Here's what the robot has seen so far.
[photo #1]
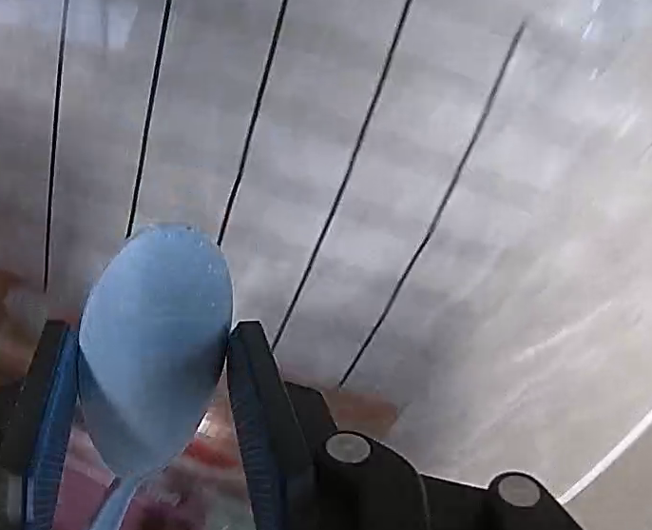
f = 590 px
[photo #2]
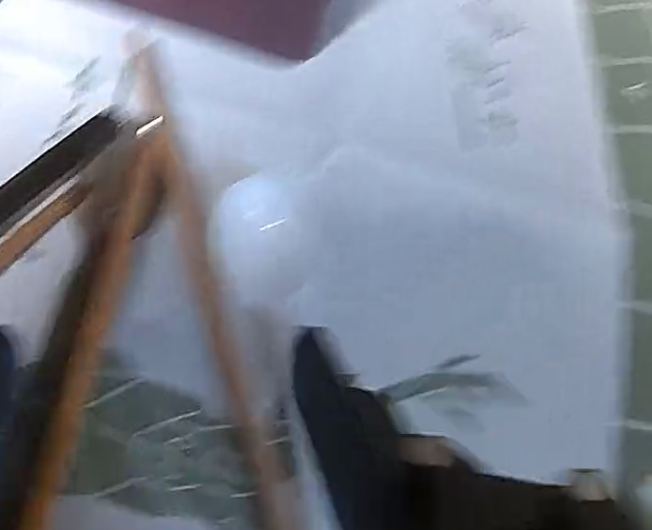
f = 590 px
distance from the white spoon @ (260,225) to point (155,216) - 3.6 cm
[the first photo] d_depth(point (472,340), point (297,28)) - 8.0 cm
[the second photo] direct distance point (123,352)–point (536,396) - 14.0 cm
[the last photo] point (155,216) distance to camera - 19.2 cm
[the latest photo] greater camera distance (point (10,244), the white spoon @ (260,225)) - the white spoon @ (260,225)
